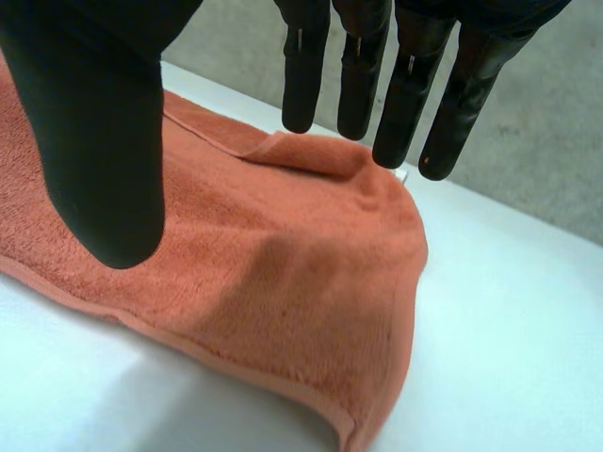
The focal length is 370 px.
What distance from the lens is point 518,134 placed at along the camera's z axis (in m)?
0.577

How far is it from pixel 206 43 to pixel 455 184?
52.8 centimetres

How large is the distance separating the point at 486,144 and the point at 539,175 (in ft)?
0.313

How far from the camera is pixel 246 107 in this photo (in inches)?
25.36

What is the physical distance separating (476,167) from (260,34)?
17.45 inches

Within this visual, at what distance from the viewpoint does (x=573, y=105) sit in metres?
0.541

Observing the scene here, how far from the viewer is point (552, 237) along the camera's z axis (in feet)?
1.767

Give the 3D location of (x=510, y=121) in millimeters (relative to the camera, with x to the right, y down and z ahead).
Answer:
(331, -159, 575)

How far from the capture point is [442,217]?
0.496 metres

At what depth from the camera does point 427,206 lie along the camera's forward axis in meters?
0.510

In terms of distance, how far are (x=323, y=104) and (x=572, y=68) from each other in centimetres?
37.5

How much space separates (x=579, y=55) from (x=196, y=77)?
2.055 ft

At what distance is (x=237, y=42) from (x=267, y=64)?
70 millimetres

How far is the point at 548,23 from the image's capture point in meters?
0.518

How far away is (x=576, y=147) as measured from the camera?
55.7 cm

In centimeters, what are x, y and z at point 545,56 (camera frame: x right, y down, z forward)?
(35.8, -24.1, 53.2)

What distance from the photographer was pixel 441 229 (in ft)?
1.519

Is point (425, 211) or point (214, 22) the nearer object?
point (425, 211)

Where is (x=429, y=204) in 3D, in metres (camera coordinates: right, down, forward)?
(0.183, -0.025, 0.519)
